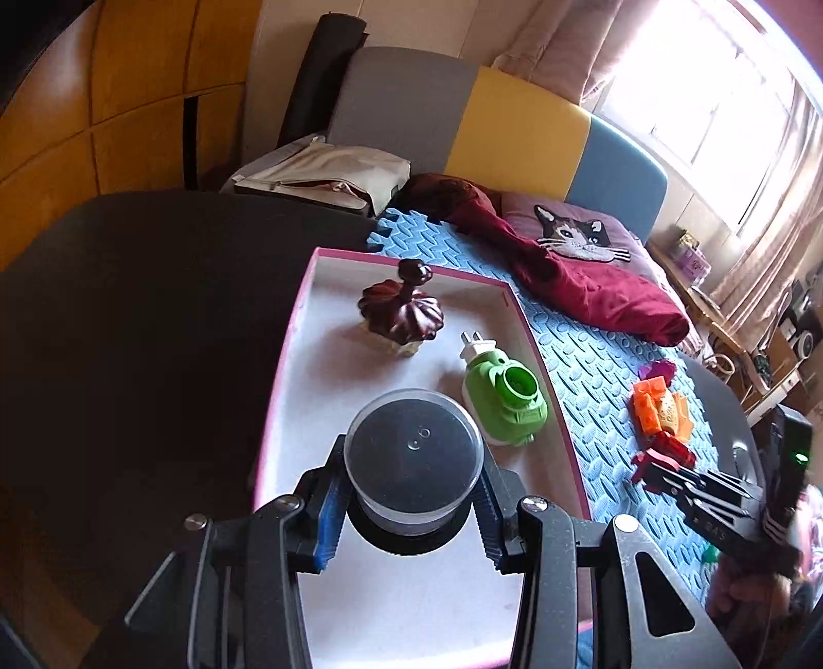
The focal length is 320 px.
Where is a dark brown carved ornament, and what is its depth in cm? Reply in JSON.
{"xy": [404, 309], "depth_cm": 21.7}
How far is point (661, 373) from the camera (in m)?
0.303
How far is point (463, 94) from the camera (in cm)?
65.1
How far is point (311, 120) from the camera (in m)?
0.762
